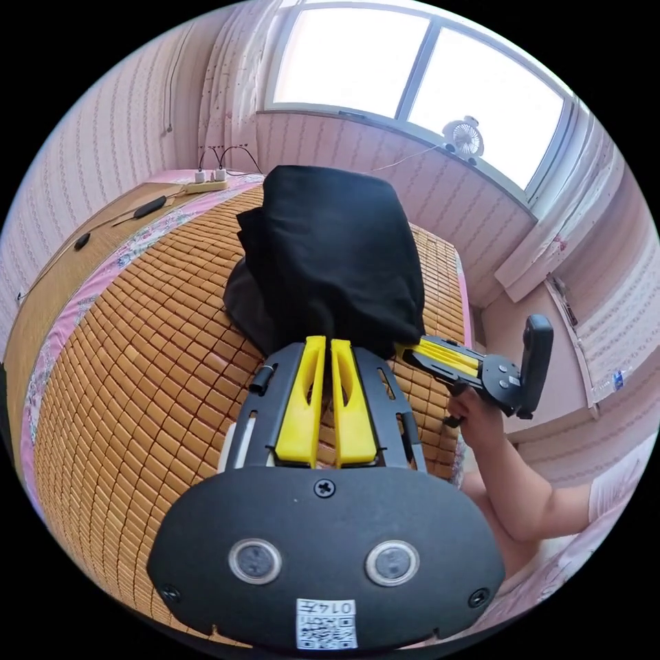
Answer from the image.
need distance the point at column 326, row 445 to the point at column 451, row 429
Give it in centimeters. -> 16.6cm
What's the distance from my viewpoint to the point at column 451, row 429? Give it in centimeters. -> 21.0cm
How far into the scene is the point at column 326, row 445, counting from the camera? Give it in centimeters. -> 17.5cm
